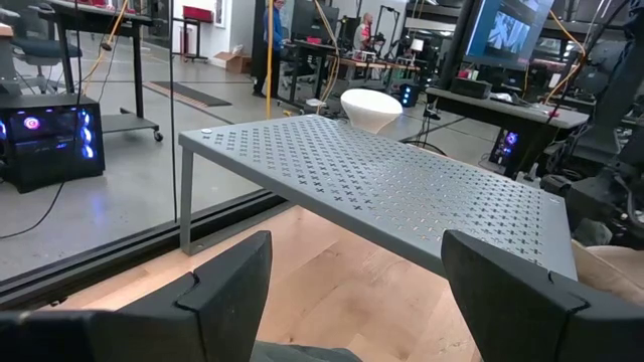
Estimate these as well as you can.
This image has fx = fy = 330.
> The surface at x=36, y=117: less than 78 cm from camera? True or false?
False.
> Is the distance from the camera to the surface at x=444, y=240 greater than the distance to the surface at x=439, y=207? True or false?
False.
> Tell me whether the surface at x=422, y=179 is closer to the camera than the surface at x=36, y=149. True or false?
True.
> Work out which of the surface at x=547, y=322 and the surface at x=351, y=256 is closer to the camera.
The surface at x=547, y=322.
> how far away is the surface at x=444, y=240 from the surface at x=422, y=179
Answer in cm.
Roughly 21 cm.
